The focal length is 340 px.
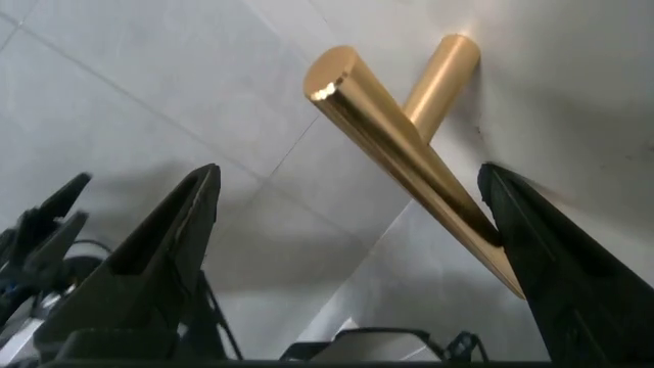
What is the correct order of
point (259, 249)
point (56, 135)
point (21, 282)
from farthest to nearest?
point (259, 249), point (56, 135), point (21, 282)

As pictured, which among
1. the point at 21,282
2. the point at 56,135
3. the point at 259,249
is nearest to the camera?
the point at 21,282

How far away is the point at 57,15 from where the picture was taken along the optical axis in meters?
0.463

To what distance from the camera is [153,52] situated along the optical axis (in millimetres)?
516

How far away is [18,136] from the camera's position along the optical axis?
1.704ft

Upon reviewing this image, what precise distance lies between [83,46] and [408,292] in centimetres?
82.3

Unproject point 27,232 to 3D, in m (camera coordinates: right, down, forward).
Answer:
(-0.356, 0.060, 0.398)

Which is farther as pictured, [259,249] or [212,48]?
[259,249]

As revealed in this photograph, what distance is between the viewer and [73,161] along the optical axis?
0.559 m

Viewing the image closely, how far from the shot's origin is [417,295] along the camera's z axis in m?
0.830

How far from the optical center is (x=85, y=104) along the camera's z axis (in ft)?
1.730

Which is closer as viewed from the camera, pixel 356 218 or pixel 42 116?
pixel 42 116

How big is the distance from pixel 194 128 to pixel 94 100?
0.153 metres

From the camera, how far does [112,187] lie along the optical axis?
60.1 cm

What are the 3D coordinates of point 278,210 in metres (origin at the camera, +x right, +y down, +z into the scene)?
(-0.100, 0.060, 0.732)

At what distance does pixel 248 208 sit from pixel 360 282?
0.406m

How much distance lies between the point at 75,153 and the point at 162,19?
10.57 inches

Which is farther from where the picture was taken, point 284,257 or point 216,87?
point 284,257

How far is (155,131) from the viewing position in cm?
57.3

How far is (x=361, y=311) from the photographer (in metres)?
0.915

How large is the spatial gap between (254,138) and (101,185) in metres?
0.283

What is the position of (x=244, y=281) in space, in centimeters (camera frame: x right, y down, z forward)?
(-19.4, 24.2, 81.3)

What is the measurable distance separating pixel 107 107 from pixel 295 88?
1.025 feet
